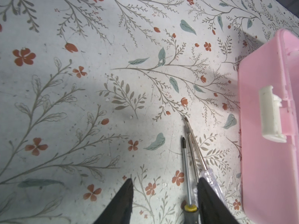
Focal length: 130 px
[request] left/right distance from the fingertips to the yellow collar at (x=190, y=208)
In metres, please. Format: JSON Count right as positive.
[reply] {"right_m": 0.030}
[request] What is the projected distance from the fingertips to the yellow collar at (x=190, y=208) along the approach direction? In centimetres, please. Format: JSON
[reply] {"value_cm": 2.0}
